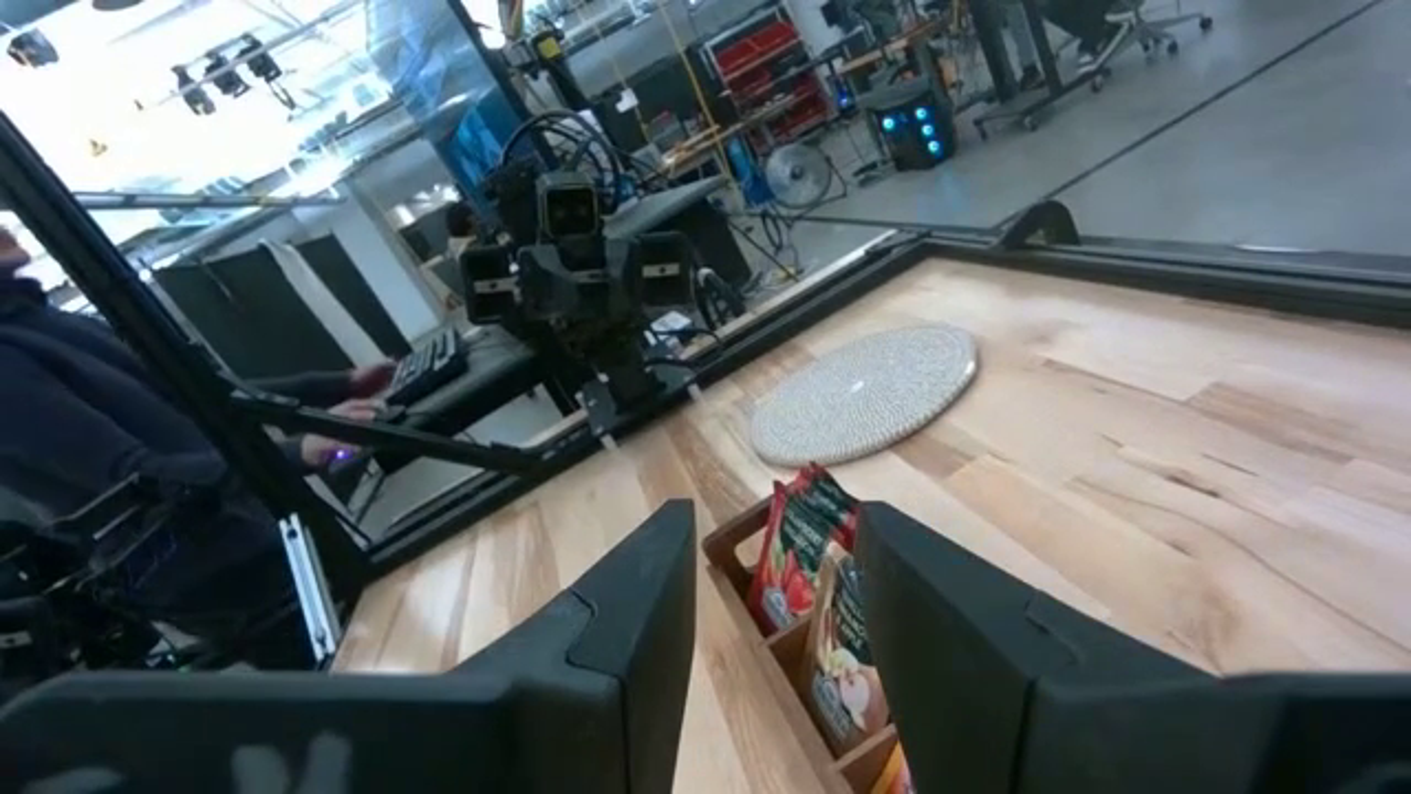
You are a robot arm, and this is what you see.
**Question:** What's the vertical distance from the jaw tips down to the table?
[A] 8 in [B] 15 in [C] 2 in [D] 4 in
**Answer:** A

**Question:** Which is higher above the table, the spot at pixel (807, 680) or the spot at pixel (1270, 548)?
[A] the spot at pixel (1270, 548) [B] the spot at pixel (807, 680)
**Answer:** B

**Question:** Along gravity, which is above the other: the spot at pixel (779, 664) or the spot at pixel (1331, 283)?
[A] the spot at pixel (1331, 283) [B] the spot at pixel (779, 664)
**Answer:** B

